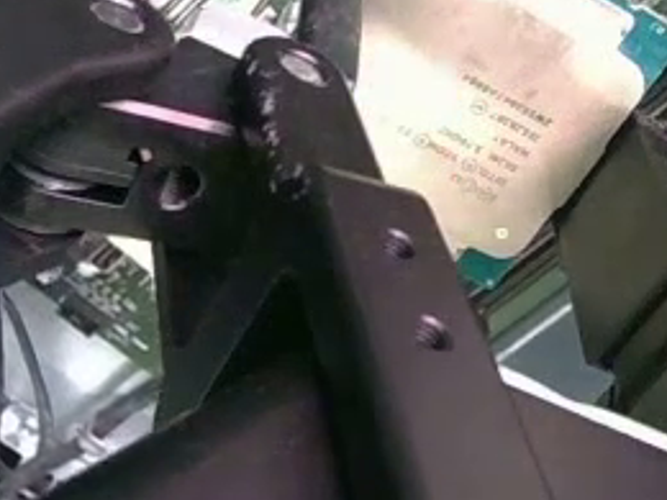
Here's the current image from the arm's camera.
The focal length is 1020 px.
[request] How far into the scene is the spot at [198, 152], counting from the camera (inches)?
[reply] 4.3
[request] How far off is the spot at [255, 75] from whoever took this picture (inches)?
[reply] 4.3
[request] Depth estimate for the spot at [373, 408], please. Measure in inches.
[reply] 2.8
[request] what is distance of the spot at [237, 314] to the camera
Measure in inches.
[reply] 3.9
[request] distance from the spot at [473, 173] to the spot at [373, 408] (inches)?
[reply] 3.2
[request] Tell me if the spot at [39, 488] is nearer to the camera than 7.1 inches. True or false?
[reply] False
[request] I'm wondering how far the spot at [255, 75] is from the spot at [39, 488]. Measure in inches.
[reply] 11.4
